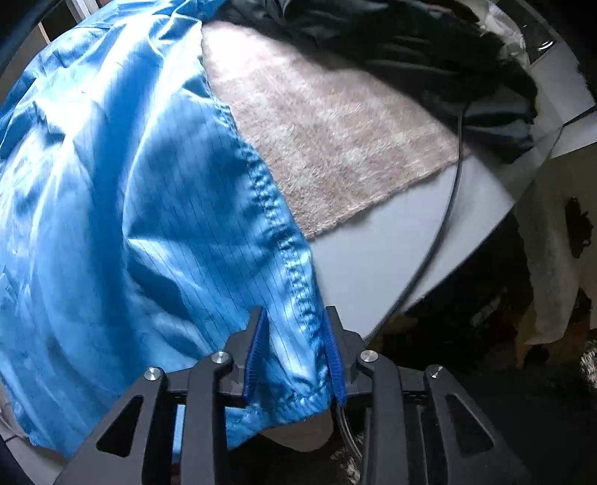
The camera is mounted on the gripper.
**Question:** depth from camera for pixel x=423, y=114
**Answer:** The z-distance from the camera to pixel x=423, y=114 is 20.1cm.

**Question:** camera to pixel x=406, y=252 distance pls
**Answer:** Pixel x=406, y=252 is at a depth of 17.6cm.

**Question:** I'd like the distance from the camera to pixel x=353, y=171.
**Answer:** In camera coordinates, pixel x=353, y=171 has a depth of 18.1cm.

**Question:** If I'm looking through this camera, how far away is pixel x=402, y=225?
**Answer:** Along the camera's viewing axis, pixel x=402, y=225 is 17.8cm out.

